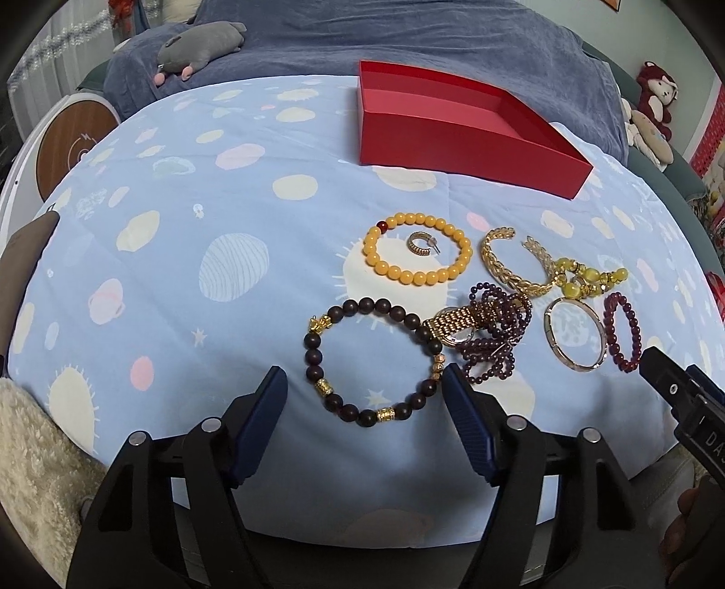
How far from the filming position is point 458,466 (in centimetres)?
10.3

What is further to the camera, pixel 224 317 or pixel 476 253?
pixel 476 253

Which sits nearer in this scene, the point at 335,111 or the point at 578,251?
the point at 578,251

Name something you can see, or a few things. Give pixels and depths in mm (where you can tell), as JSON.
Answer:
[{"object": "blue planet-print cloth", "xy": [190, 254], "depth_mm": 152}, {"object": "empty red box", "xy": [453, 145], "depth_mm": 195}, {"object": "dark brown bead bracelet", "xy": [314, 356]}, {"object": "gold cuff", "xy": [503, 272], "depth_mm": 154}, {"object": "yellow bead bracelet", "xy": [399, 273]}, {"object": "small earring", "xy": [422, 245], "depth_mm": 171}]

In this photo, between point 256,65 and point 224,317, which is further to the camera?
point 256,65

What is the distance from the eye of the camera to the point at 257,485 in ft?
0.303

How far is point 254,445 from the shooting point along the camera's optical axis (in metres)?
0.075

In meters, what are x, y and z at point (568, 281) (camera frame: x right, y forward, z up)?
(0.152, 0.166, 0.010)

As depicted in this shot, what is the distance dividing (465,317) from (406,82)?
1.235 ft

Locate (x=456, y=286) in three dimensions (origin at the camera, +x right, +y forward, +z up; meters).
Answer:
(0.054, 0.155, 0.005)

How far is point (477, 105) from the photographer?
346 millimetres

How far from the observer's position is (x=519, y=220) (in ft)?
0.639

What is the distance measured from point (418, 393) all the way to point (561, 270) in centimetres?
14.3

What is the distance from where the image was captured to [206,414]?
106 millimetres

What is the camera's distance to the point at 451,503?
9.3 centimetres

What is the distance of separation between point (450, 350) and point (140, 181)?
307 millimetres

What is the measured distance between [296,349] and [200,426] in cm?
6.4

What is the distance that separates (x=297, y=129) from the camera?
0.246 m
